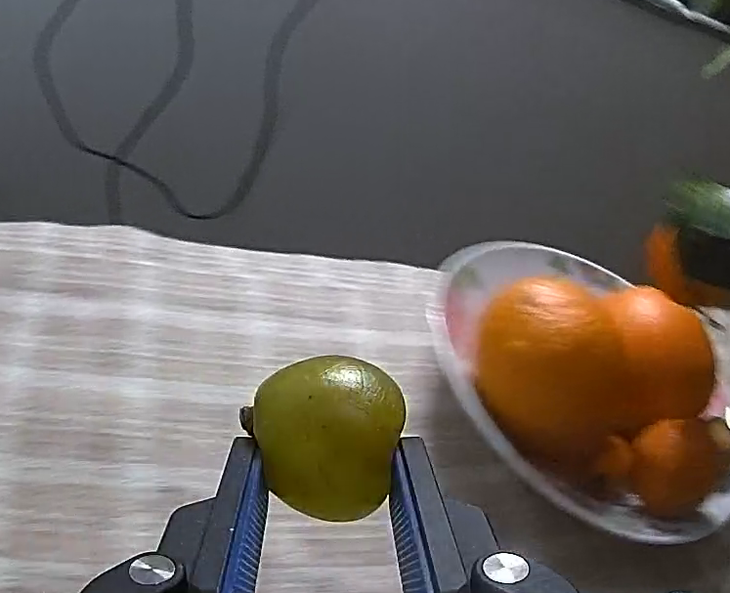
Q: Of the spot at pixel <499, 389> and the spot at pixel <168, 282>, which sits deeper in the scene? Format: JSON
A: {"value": "spot at pixel <168, 282>"}
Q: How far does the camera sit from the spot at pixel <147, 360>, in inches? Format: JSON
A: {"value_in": 8.8}
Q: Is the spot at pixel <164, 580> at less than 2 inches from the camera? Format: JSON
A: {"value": false}
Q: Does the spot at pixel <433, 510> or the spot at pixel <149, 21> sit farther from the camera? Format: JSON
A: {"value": "spot at pixel <149, 21>"}
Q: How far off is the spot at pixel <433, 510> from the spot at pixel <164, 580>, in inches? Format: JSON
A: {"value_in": 1.7}
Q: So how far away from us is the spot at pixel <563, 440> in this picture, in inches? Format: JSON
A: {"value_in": 8.2}
